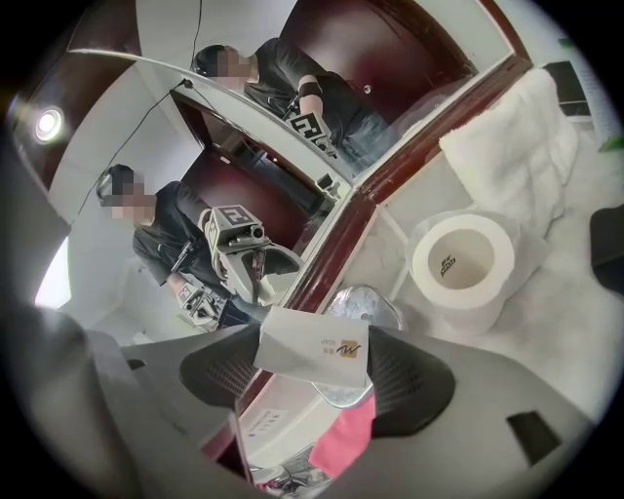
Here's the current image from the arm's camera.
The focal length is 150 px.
which nearer the point at (422, 210) or the shiny metal soap dish at pixel (367, 304): the shiny metal soap dish at pixel (367, 304)
more remote of the point at (371, 229) and the point at (229, 332): the point at (371, 229)
the shiny metal soap dish at pixel (367, 304)–the point at (422, 210) distance: 13.1 centimeters
